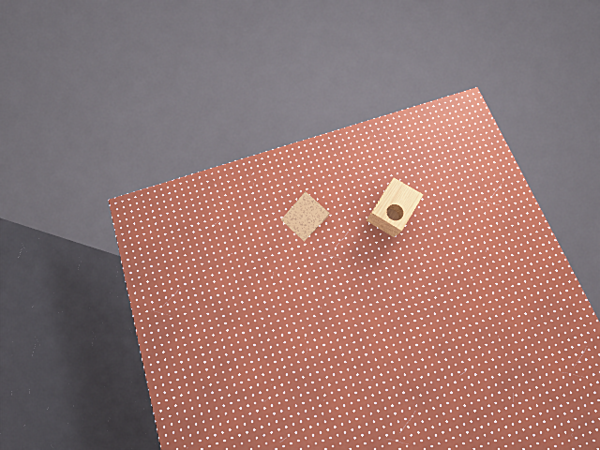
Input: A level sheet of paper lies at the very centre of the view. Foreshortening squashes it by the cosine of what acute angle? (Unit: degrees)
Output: 14°
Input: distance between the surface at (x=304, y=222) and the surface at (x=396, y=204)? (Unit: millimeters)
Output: 164mm
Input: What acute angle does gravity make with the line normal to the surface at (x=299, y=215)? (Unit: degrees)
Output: 18°
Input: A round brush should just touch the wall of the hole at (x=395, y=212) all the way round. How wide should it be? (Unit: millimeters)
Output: 29mm
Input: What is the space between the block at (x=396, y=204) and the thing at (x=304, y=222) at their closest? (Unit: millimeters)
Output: 70mm
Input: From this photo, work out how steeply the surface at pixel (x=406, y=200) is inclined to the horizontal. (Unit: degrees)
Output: 0°
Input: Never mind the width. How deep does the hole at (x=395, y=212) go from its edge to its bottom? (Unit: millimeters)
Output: 30mm
